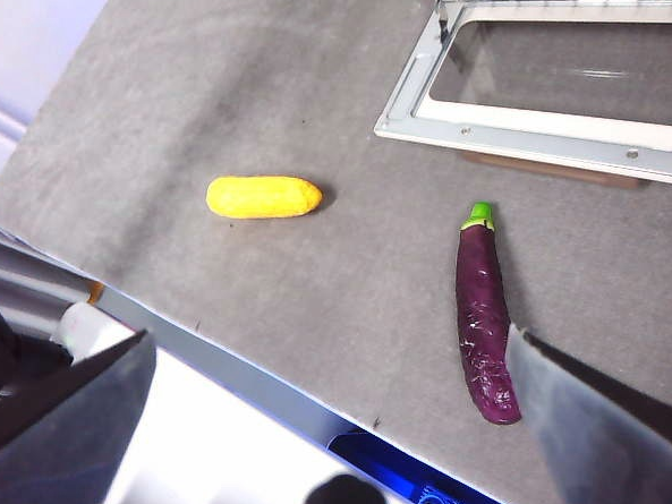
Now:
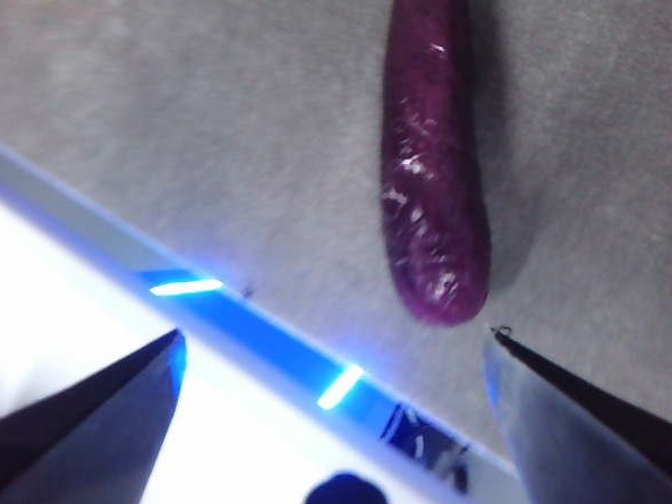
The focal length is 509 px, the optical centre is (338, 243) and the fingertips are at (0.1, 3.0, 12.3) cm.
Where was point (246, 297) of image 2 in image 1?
[375, 427]
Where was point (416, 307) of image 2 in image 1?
[486, 408]
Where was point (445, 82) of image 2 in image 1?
[489, 287]
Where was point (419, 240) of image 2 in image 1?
[484, 365]
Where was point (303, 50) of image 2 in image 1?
[408, 279]
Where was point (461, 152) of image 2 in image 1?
[502, 321]
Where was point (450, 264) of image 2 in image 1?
[503, 379]
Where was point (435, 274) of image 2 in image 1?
[495, 385]
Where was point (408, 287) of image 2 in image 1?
[480, 394]
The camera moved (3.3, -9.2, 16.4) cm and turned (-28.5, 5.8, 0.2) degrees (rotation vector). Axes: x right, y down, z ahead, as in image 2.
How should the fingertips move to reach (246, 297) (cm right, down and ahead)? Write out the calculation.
Same point in image 1: (375, 427)
Lens distortion: small
Without the rotation = (375, 427) rotated by (28.5, -5.8, -0.2) degrees = (322, 165)
Disparity in y = 165 - 297 = -132 px
Pixels from centre = 165 - 243 = -78 px
Depth = (focal length × move down - pixels from centre × move ahead) / disparity = (509 × (-9.2) - (-78) × 16.4) / (-132) = (-4682.8 - (-1279.2)) / (-132) = -3403.6 / (-132) = 25.8 cm
Right of the camera = (x - centre x) × depth / focal length = (246 - 338) × 25.8 / 509 = -4.7 cm
Down from the camera = (y - centre y) × depth / focal length = (297 - 243) × 25.8 / 509 = 2.7 cm
From the fingertips = (right, down, depth) - fingertips = (-4.7, 2.7, 25.8) - (0.1, 3.0, 12.3) = (-4.8, -0.3, 13.5) cm
Would the fingertips close on that exact spot? no
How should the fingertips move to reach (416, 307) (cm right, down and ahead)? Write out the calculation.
Same point in image 1: (486, 408)
Lens distortion: small
Without the rotation = (486, 408) rotated by (28.5, -5.8, -0.2) degrees = (427, 147)
Disparity in y = 147 - 307 = -160 px
Pixels from centre = 147 - 243 = -96 px
Depth = (focal length × move down - pixels from centre × move ahead) / disparity = (509 × (-9.2) - (-96) × 16.4) / (-160) = (-4682.8 - (-1574.4)) / (-160) = -3108.4 / (-160) = 19.4 cm
Right of the camera = (x - centre x) × depth / focal length = (416 - 338) × 19.4 / 509 = 3.0 cm
Down from the camera = (y - centre y) × depth / focal length = (307 - 243) × 19.4 / 509 = 2.4 cm
From the fingertips = (right, down, depth) - fingertips = (3.0, 2.4, 19.4) - (0.1, 3.0, 12.3) = (2.9, -0.6, 7.1) cm
Would the fingertips close on that exact spot? no
